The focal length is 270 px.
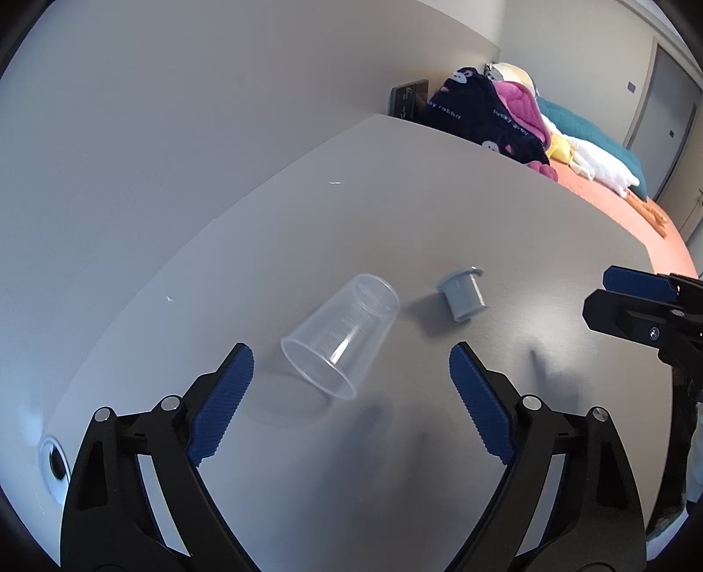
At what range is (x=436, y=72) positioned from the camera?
1.606 ft

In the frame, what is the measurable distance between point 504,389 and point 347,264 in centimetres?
13.1

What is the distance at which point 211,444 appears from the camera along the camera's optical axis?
0.065 metres

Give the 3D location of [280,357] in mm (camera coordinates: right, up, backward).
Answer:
(-41, -44, -144)

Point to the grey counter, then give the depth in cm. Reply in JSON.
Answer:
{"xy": [482, 211], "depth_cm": 22.8}

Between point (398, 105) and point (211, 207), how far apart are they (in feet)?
1.199

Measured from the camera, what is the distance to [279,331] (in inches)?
6.03

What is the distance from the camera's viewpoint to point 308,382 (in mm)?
137

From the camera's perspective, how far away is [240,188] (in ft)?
0.714

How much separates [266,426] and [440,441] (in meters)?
0.091

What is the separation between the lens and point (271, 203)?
0.727 feet

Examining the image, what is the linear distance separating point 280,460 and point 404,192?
0.745ft

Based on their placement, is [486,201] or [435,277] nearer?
[435,277]

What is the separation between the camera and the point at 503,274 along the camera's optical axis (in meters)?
0.184

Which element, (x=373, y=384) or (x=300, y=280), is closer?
(x=373, y=384)

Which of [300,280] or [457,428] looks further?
[300,280]

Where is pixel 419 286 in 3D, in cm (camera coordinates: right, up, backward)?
(4.4, -0.4, -17.6)

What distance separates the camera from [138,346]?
137 millimetres
